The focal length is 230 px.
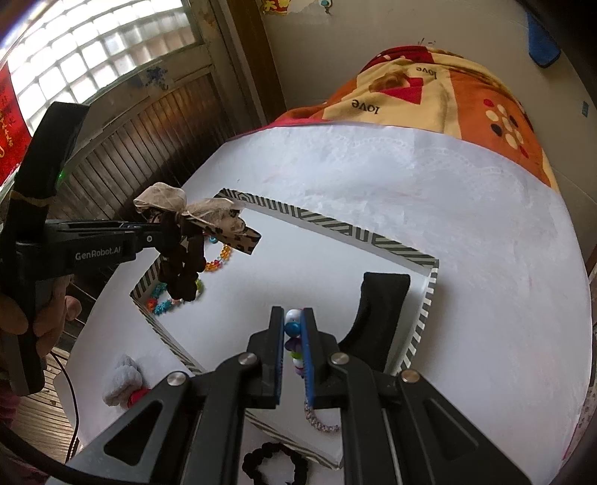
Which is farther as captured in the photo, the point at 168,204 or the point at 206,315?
the point at 206,315

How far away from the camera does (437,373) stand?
0.173m

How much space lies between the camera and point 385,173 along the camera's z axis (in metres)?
0.303

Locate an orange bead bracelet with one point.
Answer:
(218, 261)

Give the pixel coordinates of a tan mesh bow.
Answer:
(187, 257)

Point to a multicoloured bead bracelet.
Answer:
(293, 328)

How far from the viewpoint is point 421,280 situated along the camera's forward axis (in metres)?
0.233

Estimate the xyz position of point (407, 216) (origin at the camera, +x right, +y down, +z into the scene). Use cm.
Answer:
(16.5, -5.4, 28.4)

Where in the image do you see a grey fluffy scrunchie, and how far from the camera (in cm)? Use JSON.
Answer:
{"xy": [121, 379], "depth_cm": 19.4}

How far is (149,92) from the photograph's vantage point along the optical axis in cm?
34.7

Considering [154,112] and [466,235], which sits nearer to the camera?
[466,235]

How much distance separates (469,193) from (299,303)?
11.50 inches

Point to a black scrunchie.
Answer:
(274, 466)

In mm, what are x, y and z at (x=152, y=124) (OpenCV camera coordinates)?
(-323, -310, 405)

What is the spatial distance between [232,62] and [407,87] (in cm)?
50.7

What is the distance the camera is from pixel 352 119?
0.354 metres

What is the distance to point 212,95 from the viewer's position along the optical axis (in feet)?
1.665

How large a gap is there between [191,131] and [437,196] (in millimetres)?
587

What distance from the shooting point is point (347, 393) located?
0.062 metres

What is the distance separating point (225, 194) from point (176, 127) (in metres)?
0.309

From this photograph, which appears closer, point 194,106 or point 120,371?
point 120,371

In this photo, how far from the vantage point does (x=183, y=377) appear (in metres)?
0.065
